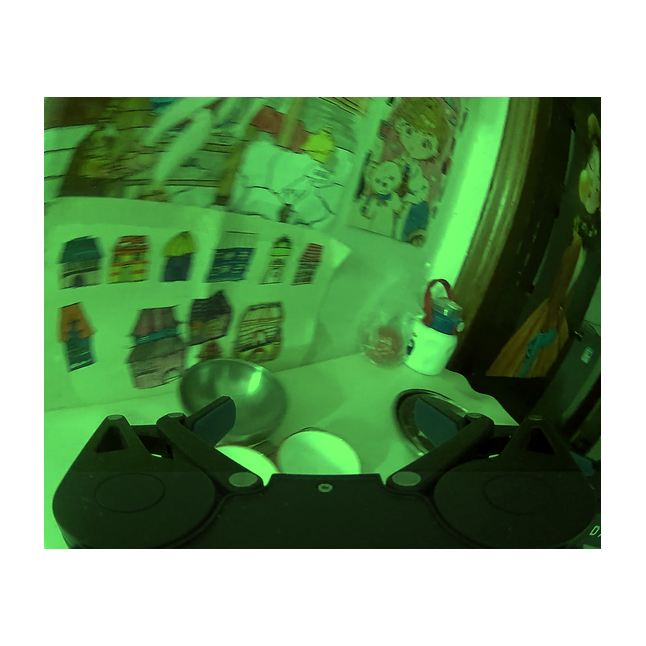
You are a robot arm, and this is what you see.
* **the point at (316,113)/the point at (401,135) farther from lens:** the point at (401,135)
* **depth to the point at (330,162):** 30.9 centimetres
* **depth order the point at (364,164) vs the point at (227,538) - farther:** the point at (364,164)
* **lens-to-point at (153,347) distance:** 27.6 centimetres
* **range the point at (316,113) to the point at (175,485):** 35.2 centimetres
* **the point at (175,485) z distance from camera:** 4.9 centimetres
